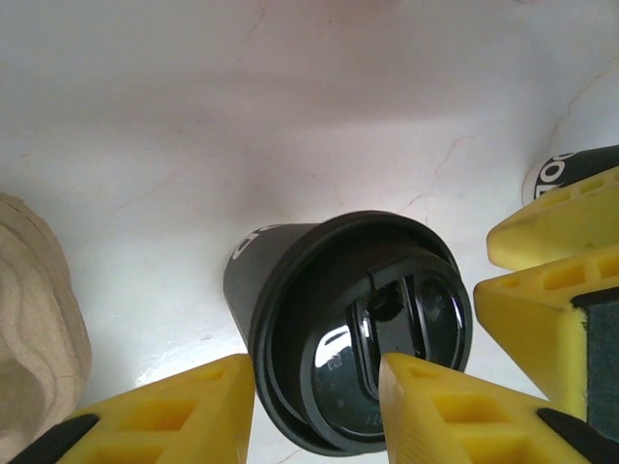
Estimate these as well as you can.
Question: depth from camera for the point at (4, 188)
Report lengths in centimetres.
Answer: Roughly 17.4cm from the viewpoint.

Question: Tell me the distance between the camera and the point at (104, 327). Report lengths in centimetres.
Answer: Depth: 19.8cm.

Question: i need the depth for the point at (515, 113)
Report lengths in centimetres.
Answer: About 30.9cm from the camera.

